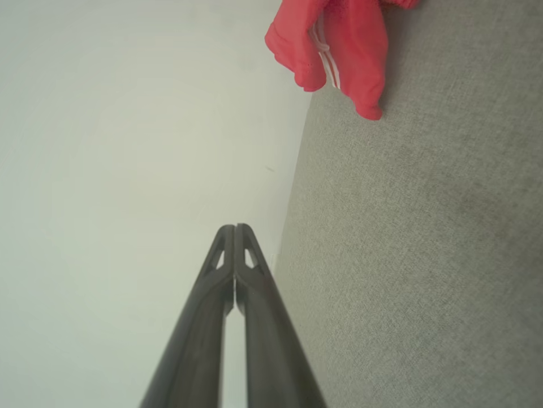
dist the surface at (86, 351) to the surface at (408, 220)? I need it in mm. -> 850 mm
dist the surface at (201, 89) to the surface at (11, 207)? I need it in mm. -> 461 mm
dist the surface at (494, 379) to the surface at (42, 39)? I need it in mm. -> 664 mm
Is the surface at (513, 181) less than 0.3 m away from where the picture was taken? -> yes
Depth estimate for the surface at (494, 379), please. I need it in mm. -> 124 mm
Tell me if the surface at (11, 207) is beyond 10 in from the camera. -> yes
